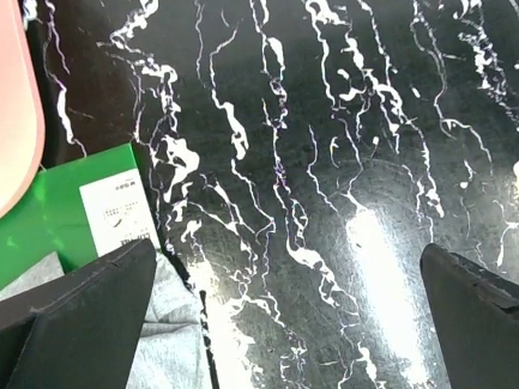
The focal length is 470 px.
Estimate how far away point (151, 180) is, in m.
0.41
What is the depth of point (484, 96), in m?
0.43
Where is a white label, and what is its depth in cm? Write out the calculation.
Pixel: (115, 204)
Edge pixels: (90, 224), (147, 208)
Span in pixels = sqrt((147 - 90)^2 + (224 - 208)^2) = 59 px
Physical span ≈ 5.1 cm
Depth = focal length * physical span / span in pixels = 470 * 5.1 / 59 = 40.6 cm
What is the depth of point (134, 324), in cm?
12.7
